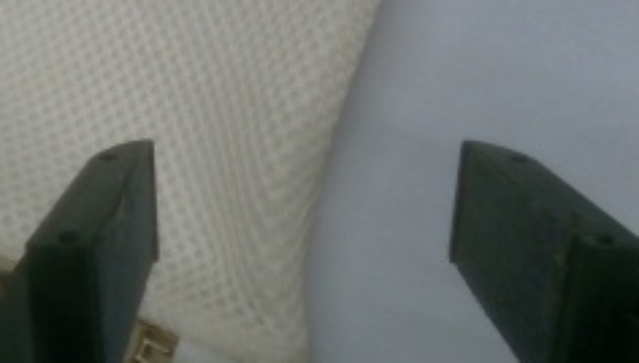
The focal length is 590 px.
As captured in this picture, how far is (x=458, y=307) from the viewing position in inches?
6.23

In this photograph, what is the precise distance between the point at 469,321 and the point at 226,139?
7.9 cm

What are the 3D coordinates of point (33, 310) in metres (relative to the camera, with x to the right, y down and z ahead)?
(-0.035, 0.016, 0.069)

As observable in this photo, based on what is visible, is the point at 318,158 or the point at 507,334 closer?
the point at 507,334

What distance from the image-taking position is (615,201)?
16.4cm

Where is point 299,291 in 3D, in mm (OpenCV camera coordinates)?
(-6, 29, 159)

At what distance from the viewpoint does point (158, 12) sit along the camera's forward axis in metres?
0.17

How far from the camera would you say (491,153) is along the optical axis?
0.10 metres

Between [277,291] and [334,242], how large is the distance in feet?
0.07

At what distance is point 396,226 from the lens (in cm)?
16.2

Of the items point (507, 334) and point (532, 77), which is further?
point (532, 77)

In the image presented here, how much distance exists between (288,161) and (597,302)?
0.292ft

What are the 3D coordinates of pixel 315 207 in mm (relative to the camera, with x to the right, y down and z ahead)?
(-2, 7, 163)

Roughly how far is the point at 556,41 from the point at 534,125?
25 millimetres

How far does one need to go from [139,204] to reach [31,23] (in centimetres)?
11.4

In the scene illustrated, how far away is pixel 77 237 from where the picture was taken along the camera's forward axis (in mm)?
70

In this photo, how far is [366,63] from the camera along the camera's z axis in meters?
0.17

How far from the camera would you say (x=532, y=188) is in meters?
0.09

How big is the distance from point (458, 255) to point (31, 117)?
0.419 feet

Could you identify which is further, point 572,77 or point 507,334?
point 572,77

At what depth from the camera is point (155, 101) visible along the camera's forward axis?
165 mm
